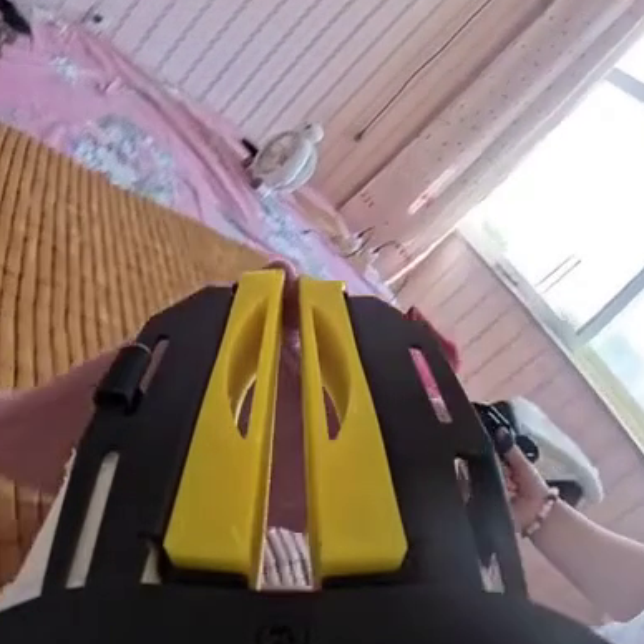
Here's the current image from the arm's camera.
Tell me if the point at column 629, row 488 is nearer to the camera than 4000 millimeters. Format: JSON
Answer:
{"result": true}
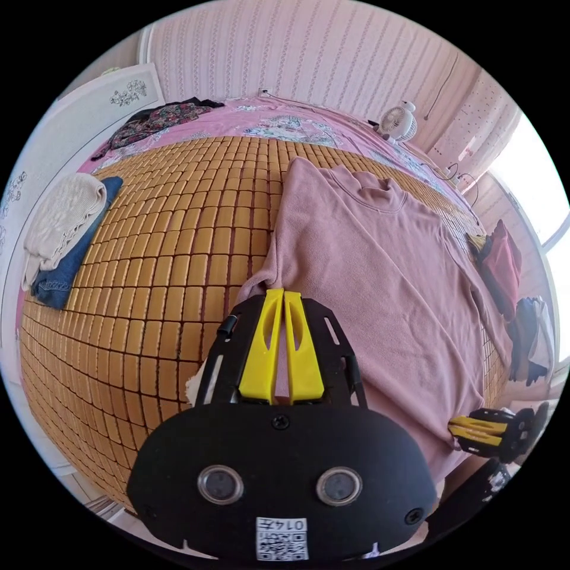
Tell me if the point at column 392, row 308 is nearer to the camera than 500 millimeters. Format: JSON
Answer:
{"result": true}
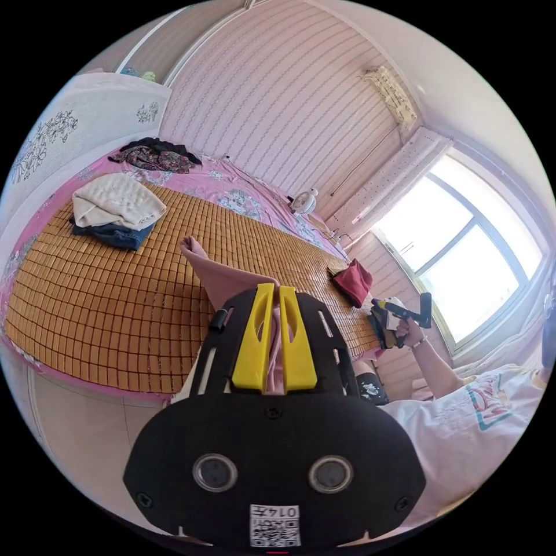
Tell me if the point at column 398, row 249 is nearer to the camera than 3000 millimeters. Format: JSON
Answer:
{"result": true}
